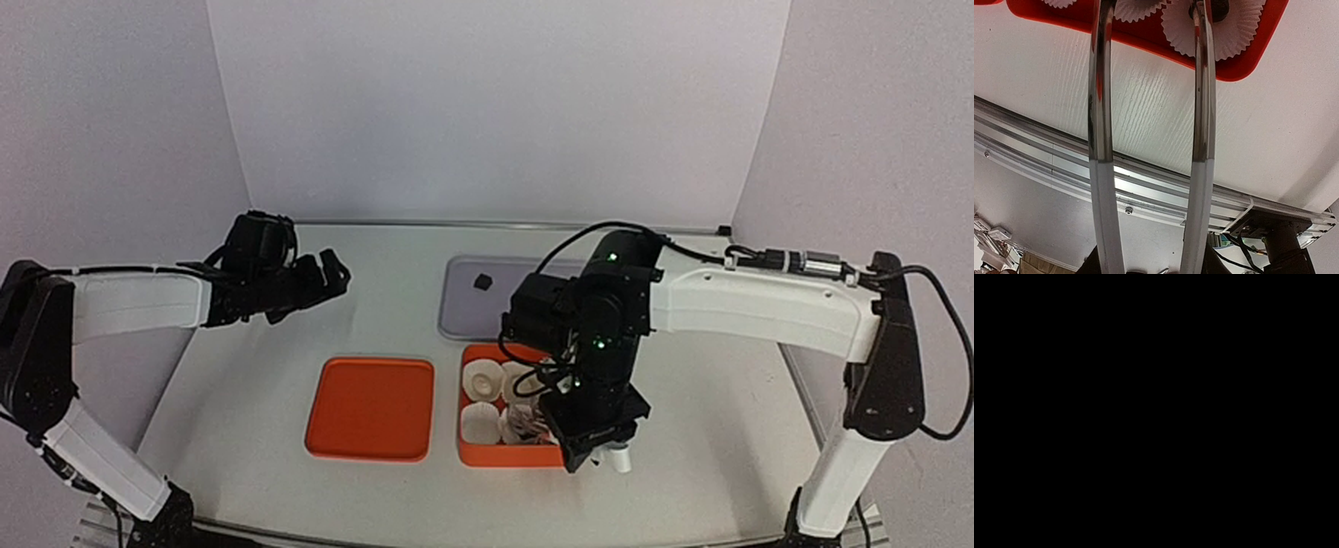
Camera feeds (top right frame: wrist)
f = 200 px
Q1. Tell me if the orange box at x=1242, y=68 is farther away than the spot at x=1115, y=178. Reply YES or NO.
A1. NO

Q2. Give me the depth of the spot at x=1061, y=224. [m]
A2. Close to 0.329 metres.

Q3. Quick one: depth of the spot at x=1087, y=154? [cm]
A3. About 22.6 centimetres from the camera.

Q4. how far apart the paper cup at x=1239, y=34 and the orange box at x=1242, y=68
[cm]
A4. 3.8 centimetres or so.

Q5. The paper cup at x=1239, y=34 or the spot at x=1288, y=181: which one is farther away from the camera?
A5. It's the spot at x=1288, y=181.

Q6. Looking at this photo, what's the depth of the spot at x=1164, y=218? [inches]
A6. Close to 11.0 inches.

